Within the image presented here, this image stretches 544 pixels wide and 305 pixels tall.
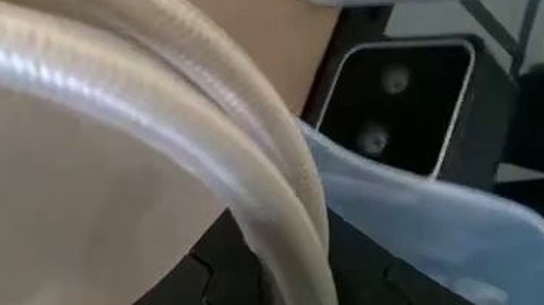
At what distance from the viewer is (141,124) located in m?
0.058

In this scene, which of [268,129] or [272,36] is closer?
[268,129]

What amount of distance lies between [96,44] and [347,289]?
45mm

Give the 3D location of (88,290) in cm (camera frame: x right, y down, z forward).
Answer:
(-4.7, 3.5, 12.1)

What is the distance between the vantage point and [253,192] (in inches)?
2.58

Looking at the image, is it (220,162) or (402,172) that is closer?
(220,162)

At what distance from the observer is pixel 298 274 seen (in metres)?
0.071

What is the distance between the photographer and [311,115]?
0.150 meters

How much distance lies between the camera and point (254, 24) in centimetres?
14.3

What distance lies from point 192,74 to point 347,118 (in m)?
0.083

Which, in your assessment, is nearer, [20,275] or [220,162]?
[220,162]

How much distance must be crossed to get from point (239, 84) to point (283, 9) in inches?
3.48

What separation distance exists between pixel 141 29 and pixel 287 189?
3.0cm

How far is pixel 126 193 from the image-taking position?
0.405ft

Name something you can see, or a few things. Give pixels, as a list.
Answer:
- white USB cable (118, 27)

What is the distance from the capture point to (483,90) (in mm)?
124

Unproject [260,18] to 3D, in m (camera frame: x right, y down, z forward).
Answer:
(-0.004, -0.040, 0.144)

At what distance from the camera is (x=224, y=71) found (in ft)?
0.217
